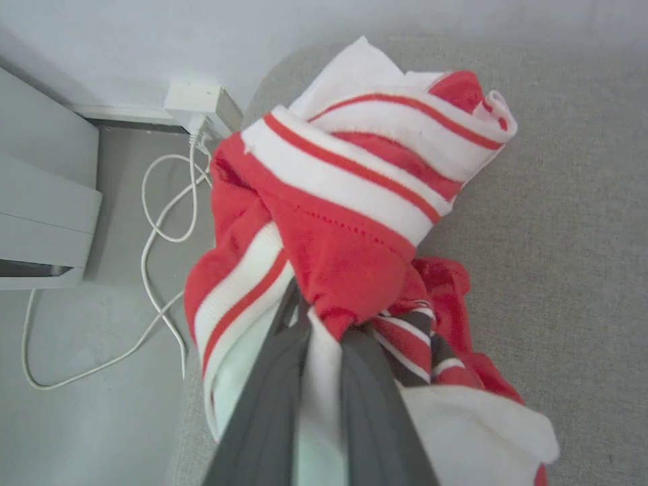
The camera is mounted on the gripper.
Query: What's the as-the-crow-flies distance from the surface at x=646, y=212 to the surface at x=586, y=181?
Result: 0.041 m.
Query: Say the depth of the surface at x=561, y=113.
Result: 0.226 m.
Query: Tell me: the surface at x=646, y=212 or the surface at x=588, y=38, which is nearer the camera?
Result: The surface at x=646, y=212.
